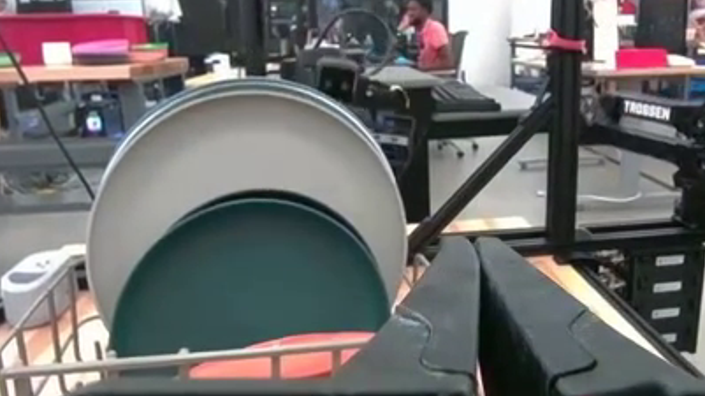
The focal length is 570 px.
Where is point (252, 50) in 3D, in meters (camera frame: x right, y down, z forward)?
(-0.208, -0.313, 1.224)

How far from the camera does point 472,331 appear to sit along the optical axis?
0.07 metres

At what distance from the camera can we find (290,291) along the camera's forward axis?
432mm

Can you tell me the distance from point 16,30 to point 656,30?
10.411 feet

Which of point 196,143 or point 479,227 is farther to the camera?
point 479,227

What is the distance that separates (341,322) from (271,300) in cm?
5.5

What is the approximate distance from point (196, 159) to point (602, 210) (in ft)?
10.29

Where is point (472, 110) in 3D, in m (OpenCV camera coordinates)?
(0.278, -0.204, 1.289)

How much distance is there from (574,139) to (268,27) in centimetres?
74.6

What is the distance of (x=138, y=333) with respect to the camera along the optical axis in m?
0.41

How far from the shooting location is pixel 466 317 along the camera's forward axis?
0.238ft

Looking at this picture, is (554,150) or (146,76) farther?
(146,76)

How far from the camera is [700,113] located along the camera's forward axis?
0.75m

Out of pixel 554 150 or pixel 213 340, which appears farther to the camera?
pixel 554 150

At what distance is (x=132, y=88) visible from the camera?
2.35 m

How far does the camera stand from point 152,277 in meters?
0.41

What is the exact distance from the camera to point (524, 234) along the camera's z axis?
2.761ft

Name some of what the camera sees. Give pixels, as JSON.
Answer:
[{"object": "rack", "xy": [55, 356]}]
